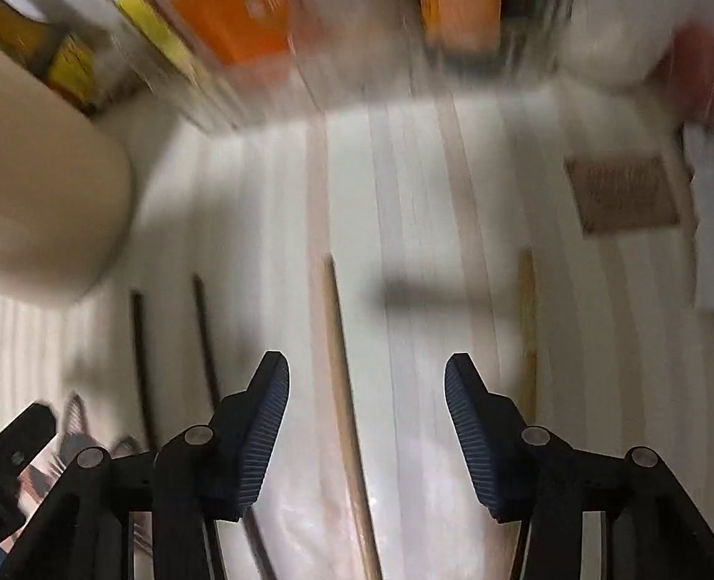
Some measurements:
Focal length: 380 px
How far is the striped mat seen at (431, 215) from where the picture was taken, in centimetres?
19.5 centimetres
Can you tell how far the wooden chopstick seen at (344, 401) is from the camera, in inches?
7.3 inches
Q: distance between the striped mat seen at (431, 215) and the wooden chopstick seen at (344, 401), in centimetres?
10.5 centimetres
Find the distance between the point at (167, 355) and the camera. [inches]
8.3 inches
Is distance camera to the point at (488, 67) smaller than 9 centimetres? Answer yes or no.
no
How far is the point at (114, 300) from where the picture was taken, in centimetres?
22.7 centimetres
